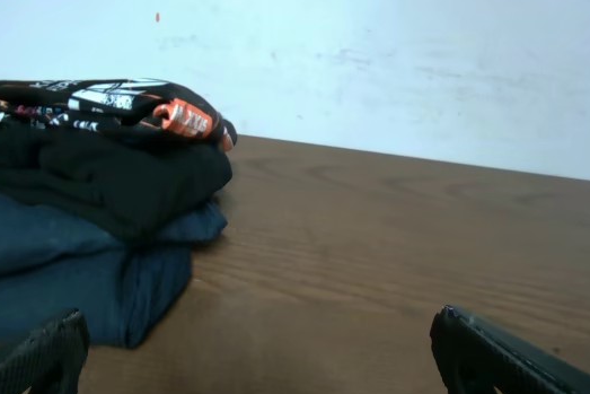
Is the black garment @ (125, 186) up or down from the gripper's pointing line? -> Down
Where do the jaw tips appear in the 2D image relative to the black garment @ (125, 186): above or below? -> Below
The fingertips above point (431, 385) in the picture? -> Yes
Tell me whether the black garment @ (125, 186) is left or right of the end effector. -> Left
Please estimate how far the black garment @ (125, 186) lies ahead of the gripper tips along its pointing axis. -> About 6.6 inches
